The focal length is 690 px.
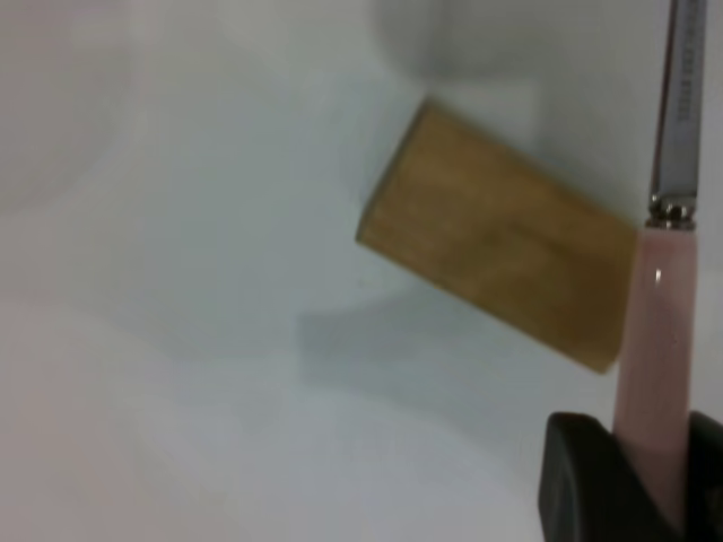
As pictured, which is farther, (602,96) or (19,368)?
(19,368)

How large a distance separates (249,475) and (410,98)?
4.58 inches

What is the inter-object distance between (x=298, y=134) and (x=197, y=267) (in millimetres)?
45

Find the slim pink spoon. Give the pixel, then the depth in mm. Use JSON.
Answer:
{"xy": [656, 339], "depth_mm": 110}

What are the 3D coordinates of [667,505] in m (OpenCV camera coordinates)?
(0.049, 0.036, 0.110)

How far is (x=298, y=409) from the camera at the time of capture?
195mm

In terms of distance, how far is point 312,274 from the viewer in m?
0.18

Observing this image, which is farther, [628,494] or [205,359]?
[205,359]

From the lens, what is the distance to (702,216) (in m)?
0.17

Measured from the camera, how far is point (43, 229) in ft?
0.60

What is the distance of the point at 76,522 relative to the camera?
0.686ft

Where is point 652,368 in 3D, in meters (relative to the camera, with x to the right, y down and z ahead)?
(0.047, 0.014, 0.109)

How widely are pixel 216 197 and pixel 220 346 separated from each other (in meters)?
0.04

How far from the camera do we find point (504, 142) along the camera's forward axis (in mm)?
170

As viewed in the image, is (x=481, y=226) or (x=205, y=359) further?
(x=205, y=359)

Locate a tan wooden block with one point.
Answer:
(497, 265)

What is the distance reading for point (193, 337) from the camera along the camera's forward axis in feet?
0.62

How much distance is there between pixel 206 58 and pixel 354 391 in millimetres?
96

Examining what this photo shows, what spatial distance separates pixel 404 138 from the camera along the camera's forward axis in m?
0.17
